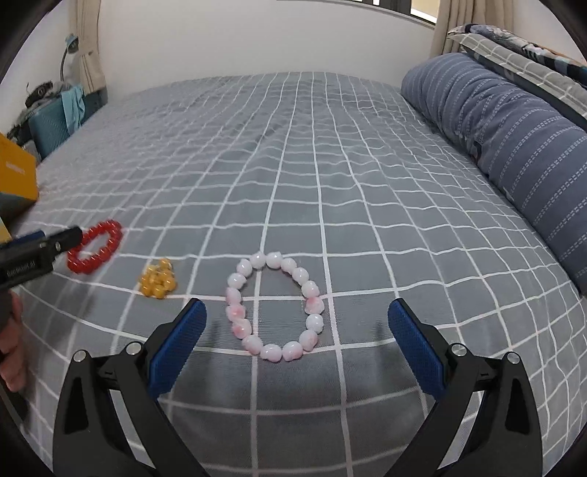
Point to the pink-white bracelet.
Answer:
(275,306)

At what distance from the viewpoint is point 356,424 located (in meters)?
0.089

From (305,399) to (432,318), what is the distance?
0.335 ft

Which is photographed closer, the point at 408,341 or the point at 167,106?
the point at 408,341

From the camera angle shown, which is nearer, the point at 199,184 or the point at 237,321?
the point at 237,321

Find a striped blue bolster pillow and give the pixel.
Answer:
(513, 146)

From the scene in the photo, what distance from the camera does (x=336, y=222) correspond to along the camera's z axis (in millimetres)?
207

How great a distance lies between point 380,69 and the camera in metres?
0.726

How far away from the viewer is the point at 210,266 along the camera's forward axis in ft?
0.526

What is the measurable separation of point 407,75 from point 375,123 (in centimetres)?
37.5

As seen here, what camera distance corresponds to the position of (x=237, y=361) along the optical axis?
0.372 ft

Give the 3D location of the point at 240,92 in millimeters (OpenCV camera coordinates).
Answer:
(-198, -494, 627)

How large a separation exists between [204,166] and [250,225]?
0.518 feet

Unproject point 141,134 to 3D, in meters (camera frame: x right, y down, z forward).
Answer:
(-0.406, -0.268, 0.430)

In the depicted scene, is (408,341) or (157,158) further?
(157,158)

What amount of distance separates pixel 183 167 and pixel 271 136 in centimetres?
17.2

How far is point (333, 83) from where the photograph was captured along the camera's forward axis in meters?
0.668

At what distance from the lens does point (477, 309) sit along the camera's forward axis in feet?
0.442

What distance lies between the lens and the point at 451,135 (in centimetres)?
46.1
